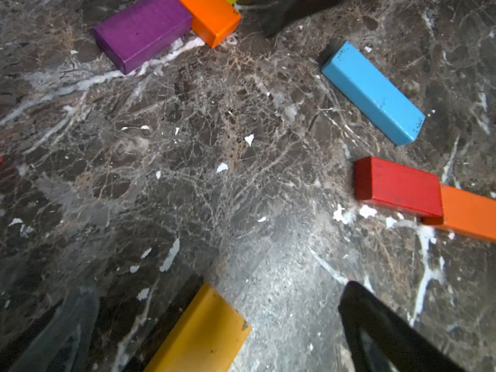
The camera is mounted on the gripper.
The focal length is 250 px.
What distance separates the red block at x=396, y=187 from the camera? I need it in cm. No need to be exact. Write numbers in words.
Seventeen centimetres.

Do you know how wide the cyan block at x=372, y=95 is? I need it in cm. No need to be exact. Write numbers in words.
Three centimetres.

Camera distance of the darker yellow block at x=198, y=337? I need it in cm. No need to be exact. Write numbers in words.
Twelve centimetres.

How far is the red block at x=396, y=187 from the darker yellow block at x=198, y=337? I need it in cm. No need to be exact. Write numbers in words.
Sixteen centimetres.

distance camera the cyan block at x=372, y=95
I need it in cm. No need to be exact. Write numbers in words.
Nineteen centimetres.

